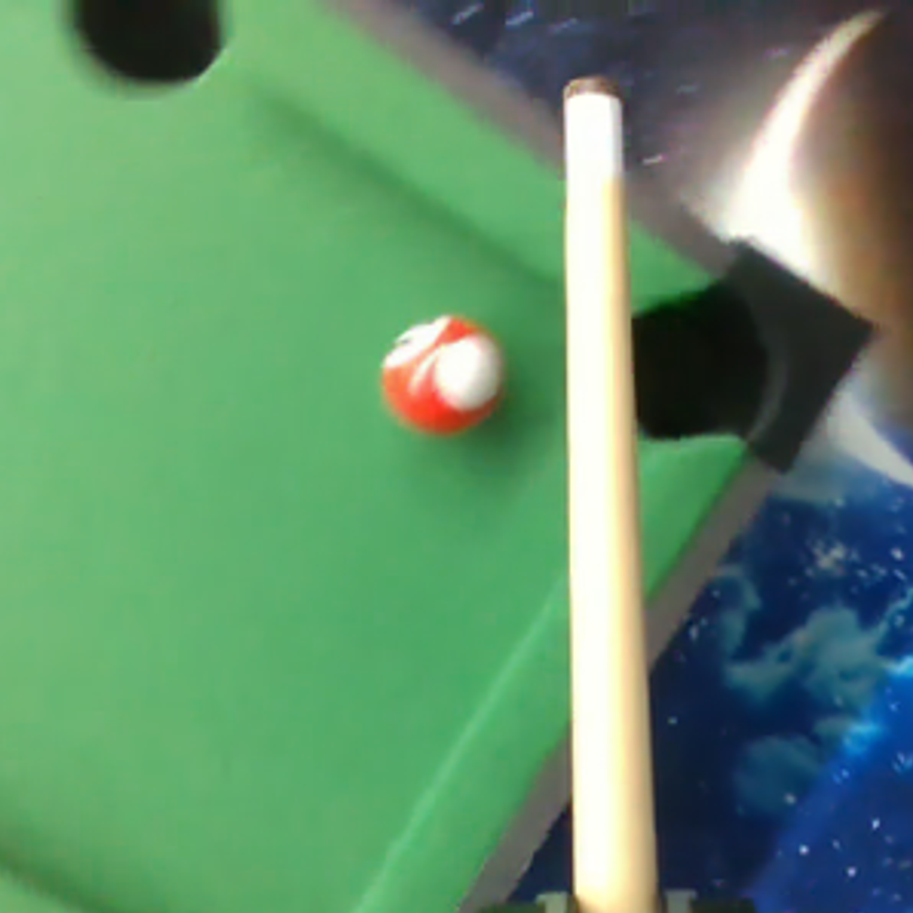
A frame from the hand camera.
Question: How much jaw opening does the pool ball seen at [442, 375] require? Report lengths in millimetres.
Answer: Looks like 27 mm.

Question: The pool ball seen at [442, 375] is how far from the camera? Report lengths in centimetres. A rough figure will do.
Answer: Estimated at 29 cm.

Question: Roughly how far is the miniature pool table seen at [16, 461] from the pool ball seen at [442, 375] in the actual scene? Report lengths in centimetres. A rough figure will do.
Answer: Roughly 10 cm in a straight line.

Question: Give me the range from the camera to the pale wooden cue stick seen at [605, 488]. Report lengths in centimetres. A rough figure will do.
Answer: Looks like 18 cm.

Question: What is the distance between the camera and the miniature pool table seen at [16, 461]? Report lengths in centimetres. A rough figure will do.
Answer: 31 cm from the camera.

